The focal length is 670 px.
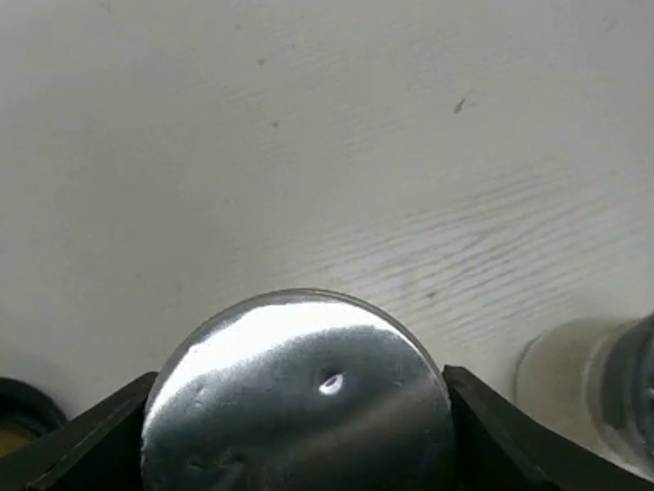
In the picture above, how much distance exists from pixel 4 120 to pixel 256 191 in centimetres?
12.9

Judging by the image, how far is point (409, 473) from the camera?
114 mm

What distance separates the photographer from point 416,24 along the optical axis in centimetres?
32.9

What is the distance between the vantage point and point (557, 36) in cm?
32.5

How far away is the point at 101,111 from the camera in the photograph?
326mm

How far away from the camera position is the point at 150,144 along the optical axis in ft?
1.055

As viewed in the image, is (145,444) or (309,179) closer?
(145,444)

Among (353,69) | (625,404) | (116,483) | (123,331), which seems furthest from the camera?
(353,69)

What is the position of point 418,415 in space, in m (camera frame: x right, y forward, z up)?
(0.016, 0.116, -0.030)

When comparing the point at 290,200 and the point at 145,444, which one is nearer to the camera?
the point at 145,444

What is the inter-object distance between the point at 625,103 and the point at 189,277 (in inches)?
8.59

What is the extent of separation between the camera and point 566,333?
0.263m

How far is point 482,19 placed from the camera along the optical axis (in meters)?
0.328

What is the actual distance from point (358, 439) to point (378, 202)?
0.205 metres

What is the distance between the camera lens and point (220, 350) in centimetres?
11.9

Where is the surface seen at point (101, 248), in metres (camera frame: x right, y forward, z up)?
(-0.105, 0.312, -0.001)

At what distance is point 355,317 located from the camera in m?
0.121

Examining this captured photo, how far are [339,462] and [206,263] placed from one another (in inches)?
8.11

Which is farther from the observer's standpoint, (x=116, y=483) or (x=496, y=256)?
(x=496, y=256)

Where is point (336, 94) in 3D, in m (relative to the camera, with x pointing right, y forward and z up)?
(0.004, 0.323, 0.071)

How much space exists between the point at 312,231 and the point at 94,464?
0.216 metres

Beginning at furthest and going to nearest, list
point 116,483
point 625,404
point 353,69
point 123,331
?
point 353,69
point 123,331
point 625,404
point 116,483

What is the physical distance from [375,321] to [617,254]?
0.218 meters
